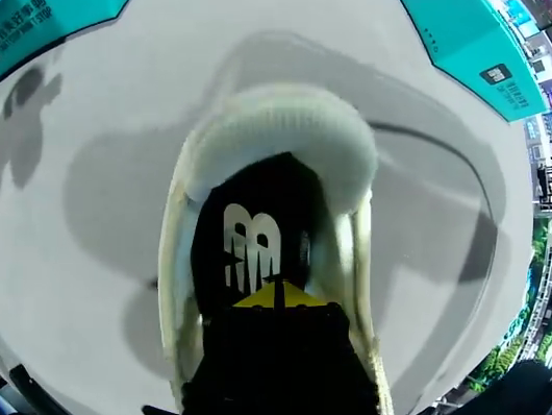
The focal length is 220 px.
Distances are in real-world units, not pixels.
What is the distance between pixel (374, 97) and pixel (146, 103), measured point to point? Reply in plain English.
Around 20.4 cm, point to point.
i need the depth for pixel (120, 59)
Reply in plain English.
About 13.1 cm from the camera.
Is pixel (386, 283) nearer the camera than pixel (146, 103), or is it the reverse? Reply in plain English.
Pixel (146, 103) is closer to the camera.
